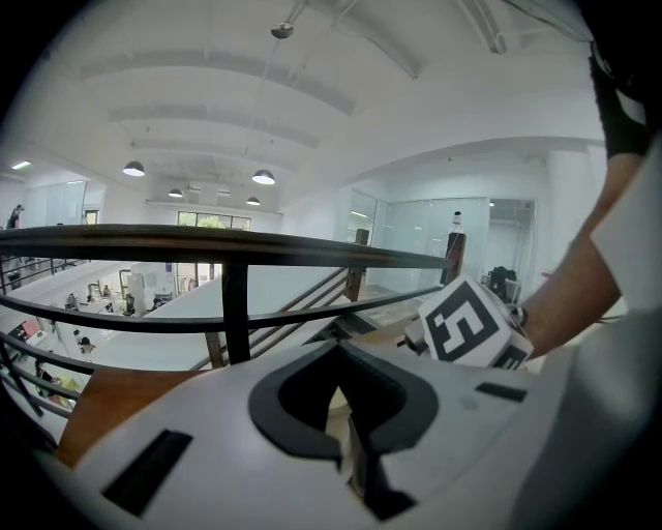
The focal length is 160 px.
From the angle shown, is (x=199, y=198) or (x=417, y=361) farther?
(x=199, y=198)

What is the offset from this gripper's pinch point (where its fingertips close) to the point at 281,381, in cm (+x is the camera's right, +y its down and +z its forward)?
(-2.9, -0.4, -5.5)

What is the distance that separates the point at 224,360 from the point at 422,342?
7.835ft

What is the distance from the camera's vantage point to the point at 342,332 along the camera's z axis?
86.35 inches

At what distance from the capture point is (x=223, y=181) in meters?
4.318

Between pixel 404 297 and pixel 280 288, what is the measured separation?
1560mm

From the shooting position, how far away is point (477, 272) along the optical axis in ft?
7.639

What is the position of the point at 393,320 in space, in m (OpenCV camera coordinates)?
(0.937, 0.892, 2.243)

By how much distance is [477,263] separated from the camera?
7.669 ft

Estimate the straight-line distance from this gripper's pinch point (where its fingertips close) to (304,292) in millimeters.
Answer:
2062

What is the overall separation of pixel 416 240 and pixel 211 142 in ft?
18.671

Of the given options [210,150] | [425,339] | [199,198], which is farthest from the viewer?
[199,198]

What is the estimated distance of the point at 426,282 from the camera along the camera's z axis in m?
3.145

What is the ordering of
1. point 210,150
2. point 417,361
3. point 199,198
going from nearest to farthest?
1. point 417,361
2. point 210,150
3. point 199,198

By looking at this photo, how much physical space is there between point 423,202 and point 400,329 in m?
3.684

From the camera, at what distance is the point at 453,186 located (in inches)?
101.49

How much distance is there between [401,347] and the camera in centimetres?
17.3

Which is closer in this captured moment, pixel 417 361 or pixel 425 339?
pixel 417 361

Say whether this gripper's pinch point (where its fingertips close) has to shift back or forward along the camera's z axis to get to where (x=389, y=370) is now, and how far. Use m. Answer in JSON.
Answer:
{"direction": "back", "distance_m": 0.046}

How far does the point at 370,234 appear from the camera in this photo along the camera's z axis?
3.990 meters

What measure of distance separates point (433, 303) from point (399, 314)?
2.718m

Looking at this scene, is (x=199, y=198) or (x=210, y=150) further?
(x=199, y=198)

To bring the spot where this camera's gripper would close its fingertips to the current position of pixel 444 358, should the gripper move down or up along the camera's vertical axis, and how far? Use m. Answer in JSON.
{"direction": "down", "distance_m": 0.020}

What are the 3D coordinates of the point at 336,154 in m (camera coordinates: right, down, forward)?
(0.079, -2.238, 2.860)

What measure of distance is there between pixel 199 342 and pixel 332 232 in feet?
9.560

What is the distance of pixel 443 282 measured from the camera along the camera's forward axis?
3.752ft

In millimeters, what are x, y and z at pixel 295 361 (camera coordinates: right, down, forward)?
(-19, 51, 71)
